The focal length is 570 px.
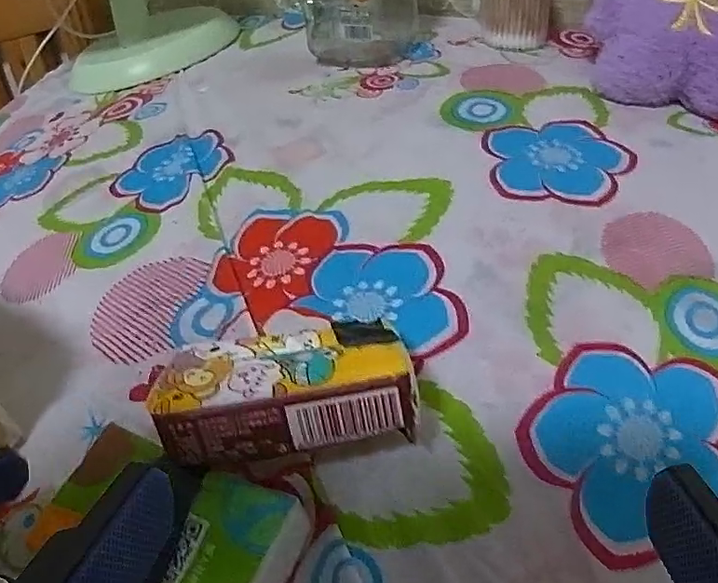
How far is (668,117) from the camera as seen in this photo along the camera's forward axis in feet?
1.042

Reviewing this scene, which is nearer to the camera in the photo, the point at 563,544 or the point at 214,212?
the point at 563,544

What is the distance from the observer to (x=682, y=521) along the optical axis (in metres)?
0.087

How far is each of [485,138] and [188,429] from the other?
9.30 inches

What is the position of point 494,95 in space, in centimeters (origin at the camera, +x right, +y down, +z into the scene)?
(8.5, -12.7, 34.9)

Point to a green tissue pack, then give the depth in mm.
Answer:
(218,572), 133 mm

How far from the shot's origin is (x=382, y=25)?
382 mm

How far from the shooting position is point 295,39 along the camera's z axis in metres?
0.474

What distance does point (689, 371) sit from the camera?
18.2 centimetres

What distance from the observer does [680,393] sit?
0.176 m

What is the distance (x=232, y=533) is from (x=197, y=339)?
99 mm

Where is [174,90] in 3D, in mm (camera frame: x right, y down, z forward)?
(-149, -160, 423)

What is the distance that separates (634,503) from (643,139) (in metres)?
0.229

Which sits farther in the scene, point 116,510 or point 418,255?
point 418,255

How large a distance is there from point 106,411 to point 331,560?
4.19 inches

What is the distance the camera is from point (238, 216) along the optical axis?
0.920ft

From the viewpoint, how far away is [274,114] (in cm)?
36.3

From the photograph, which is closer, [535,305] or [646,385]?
[646,385]
